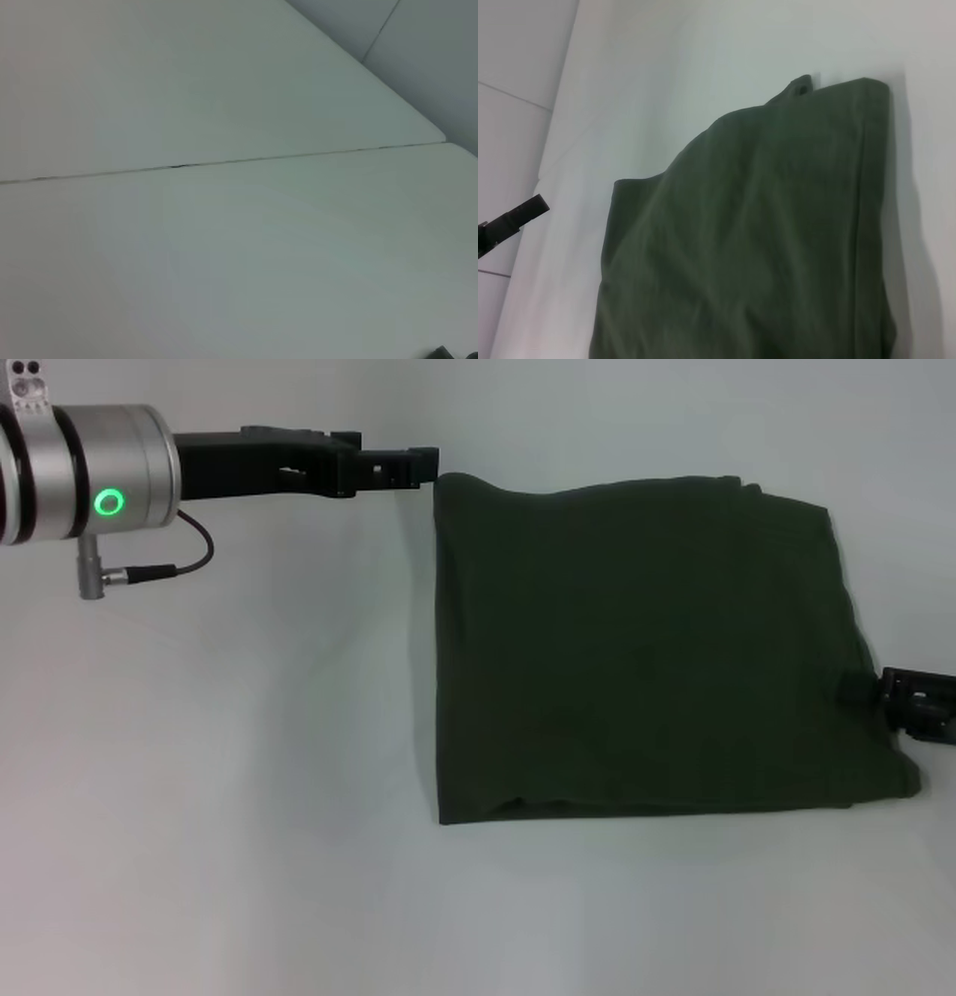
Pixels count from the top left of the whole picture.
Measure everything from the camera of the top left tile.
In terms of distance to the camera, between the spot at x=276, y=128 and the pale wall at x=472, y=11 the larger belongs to the pale wall at x=472, y=11.
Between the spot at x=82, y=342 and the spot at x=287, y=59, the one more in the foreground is the spot at x=82, y=342.
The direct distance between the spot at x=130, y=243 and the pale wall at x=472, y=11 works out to 63.0 cm.
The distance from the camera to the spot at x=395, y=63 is 90.6 cm.
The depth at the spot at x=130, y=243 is 38.2 cm.
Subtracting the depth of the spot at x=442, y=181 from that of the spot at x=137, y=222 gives -28.3 cm.
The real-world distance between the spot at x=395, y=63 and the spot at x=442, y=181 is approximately 27.9 cm.
